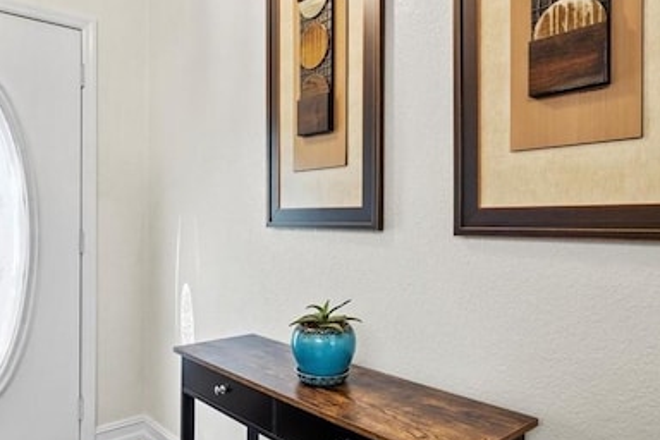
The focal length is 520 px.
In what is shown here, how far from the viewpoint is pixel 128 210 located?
2867 millimetres

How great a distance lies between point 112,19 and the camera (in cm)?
280

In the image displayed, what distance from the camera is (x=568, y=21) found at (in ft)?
3.82

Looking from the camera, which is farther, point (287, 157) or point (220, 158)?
point (220, 158)

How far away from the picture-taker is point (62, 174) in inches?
103

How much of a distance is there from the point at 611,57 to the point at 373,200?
72cm

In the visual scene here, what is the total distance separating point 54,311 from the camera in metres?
2.58

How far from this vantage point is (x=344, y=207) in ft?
5.55

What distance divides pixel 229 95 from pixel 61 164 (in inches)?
40.0

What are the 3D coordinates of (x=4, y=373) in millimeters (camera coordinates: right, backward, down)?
(-1535, -2409, 724)

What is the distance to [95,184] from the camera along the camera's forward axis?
2.73 metres

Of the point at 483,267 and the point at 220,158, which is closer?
the point at 483,267

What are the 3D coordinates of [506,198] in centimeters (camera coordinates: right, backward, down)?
(43, -128, -5)

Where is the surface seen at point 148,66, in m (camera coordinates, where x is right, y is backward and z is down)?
(-1.03, -2.93, -0.87)

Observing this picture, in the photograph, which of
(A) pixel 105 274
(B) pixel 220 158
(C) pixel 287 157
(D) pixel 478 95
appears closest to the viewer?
(D) pixel 478 95

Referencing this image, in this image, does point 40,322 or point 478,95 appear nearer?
point 478,95

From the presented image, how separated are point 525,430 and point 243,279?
129cm

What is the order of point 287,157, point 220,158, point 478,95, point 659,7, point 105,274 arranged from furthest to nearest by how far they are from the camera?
point 105,274, point 220,158, point 287,157, point 478,95, point 659,7

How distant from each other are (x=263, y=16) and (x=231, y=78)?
31 centimetres

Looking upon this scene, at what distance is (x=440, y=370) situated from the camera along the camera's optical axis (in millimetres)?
1429

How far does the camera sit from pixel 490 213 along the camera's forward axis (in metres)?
1.31

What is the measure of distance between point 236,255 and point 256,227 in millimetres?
199

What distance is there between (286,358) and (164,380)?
1336 mm
